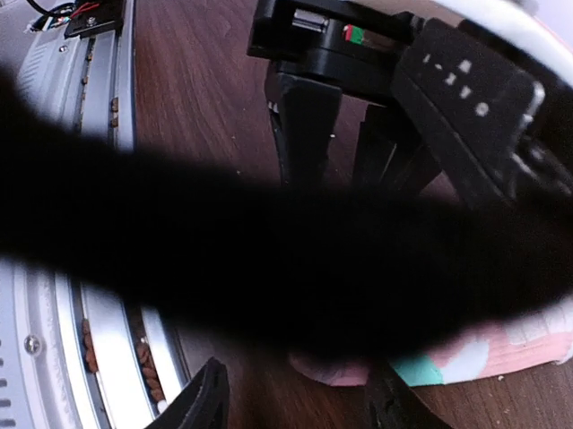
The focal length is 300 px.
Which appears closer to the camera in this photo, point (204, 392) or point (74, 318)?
point (204, 392)

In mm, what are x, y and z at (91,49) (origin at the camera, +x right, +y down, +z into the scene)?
(-200, -167, 234)

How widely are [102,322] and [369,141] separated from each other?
159 millimetres

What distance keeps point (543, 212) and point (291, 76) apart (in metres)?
0.08

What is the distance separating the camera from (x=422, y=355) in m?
0.13

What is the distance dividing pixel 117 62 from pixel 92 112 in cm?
7.2

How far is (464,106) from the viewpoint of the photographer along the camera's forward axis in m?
0.04

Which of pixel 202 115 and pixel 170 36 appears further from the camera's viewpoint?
pixel 170 36

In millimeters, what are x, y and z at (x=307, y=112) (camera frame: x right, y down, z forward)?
(7, -33, 96)

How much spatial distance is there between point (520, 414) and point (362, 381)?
118 mm

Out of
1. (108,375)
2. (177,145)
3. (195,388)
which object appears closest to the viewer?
(195,388)

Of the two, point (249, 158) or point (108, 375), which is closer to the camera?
point (108, 375)

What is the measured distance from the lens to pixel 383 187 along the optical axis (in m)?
0.13

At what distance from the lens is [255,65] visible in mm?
233

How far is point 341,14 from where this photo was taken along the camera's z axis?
7.9 cm

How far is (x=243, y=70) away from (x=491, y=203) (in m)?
0.24

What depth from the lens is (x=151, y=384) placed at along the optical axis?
0.12m

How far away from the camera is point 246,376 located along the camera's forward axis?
0.13 metres

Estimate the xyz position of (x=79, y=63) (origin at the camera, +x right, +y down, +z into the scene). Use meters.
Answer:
(-0.198, -0.143, 0.218)

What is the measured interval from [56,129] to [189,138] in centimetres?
11.0

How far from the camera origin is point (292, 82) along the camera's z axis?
9.1 centimetres

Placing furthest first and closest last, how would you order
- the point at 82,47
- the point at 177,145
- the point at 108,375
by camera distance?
the point at 82,47 → the point at 177,145 → the point at 108,375

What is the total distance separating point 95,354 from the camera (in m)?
0.12
